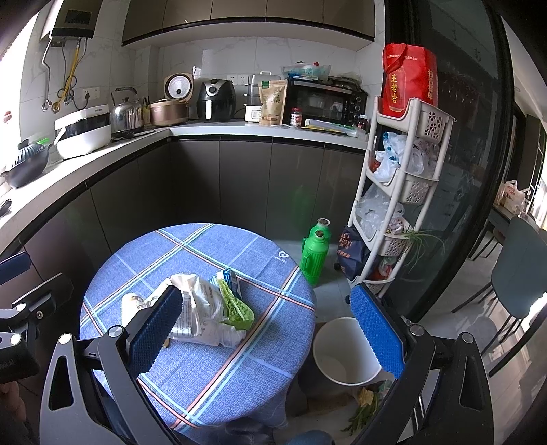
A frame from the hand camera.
(1) Point to the green thermos. Answer in JSON.
Solution: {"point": [315, 253]}
(2) How far does the camera sit from the spot at x=367, y=273? In centimetres, please. Answer in JSON.
Solution: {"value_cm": 93.4}
(3) the camera and the white storage rack less than 140 cm apart? Answer in JSON.
Solution: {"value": true}
(4) At which pixel can you see a white bin, and how far away, in centimetres? Answer in JSON.
Solution: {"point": [345, 353], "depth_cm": 52.9}
